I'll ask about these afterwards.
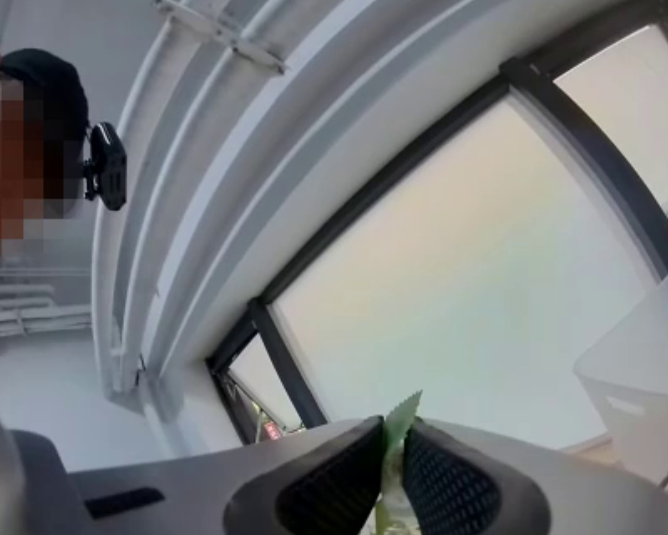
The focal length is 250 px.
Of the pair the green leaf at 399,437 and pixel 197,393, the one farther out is pixel 197,393.
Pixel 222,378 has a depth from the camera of 178.8 cm.
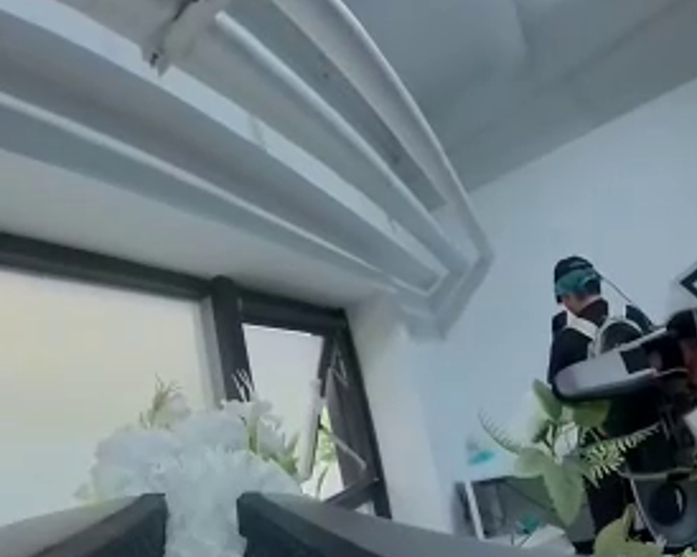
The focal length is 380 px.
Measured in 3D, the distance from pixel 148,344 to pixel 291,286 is 63.2 cm.
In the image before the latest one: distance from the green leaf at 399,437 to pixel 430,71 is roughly 84.8 cm
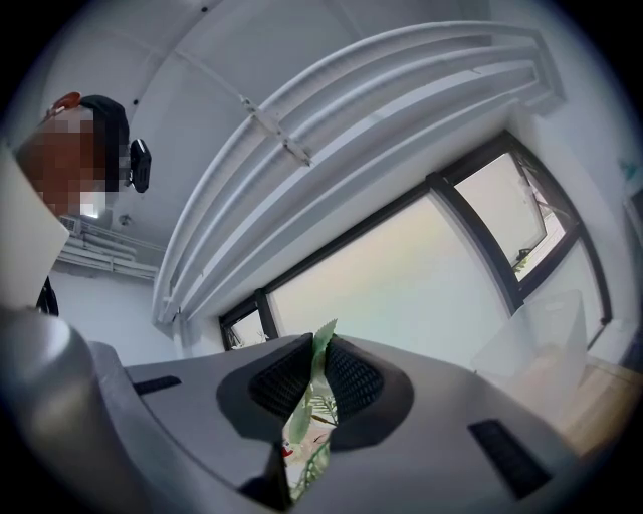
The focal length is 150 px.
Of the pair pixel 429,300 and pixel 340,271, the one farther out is pixel 340,271.
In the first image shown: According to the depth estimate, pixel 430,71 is 59.5 cm from the camera.
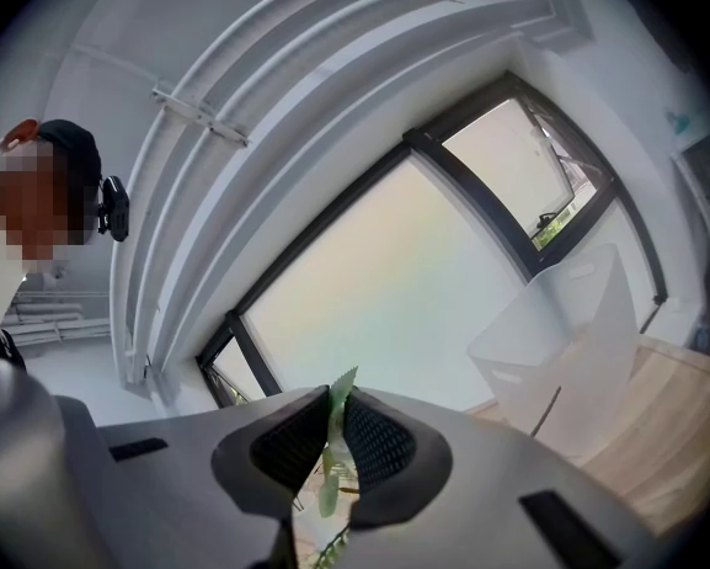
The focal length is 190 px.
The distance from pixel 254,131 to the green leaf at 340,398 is 87.1 cm.
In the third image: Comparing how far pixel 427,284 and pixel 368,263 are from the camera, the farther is pixel 368,263.
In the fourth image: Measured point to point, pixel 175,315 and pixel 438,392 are 180.9 cm apart.
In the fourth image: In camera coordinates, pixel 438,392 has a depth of 83.0 cm.
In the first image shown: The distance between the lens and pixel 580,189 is 55.3 cm.
